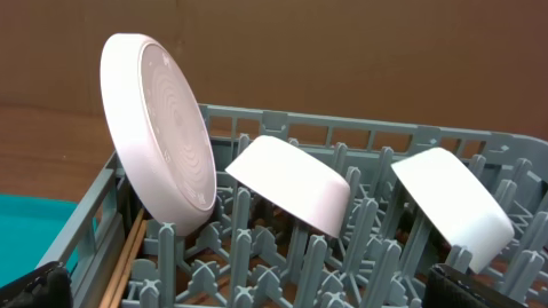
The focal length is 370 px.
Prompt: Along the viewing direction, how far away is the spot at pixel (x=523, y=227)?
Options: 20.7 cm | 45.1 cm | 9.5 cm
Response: 45.1 cm

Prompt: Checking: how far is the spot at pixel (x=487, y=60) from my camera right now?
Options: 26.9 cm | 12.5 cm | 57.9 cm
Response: 57.9 cm

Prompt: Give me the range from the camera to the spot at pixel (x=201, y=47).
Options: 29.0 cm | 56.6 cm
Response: 56.6 cm

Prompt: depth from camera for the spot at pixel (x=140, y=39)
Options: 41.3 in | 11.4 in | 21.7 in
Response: 11.4 in

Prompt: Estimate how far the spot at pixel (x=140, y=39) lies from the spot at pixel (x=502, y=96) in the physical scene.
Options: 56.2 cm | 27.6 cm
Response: 56.2 cm

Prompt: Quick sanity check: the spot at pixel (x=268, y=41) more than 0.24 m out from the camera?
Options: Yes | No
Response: Yes

